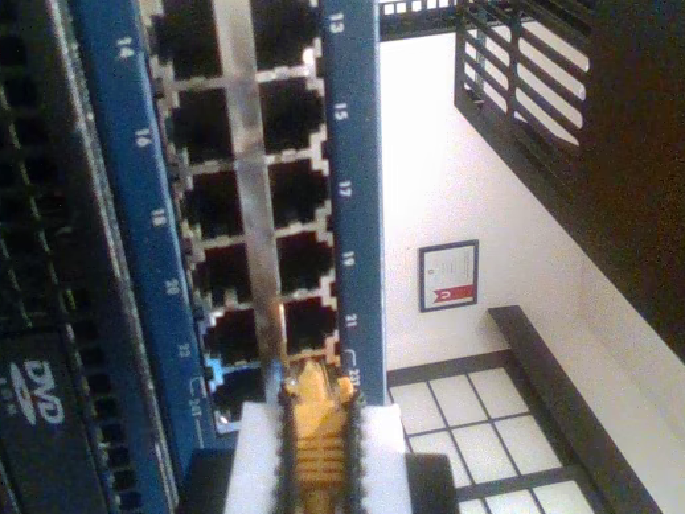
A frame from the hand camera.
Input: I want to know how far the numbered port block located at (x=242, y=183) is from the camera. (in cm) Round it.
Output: 13 cm.
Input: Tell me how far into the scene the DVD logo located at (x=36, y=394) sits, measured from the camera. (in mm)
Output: 131 mm.
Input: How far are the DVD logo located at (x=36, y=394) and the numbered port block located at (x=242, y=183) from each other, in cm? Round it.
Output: 5 cm.
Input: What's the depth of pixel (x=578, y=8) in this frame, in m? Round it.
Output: 0.39 m.
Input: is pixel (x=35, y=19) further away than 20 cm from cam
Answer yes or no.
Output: No.
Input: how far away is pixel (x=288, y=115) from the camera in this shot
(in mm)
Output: 128 mm.
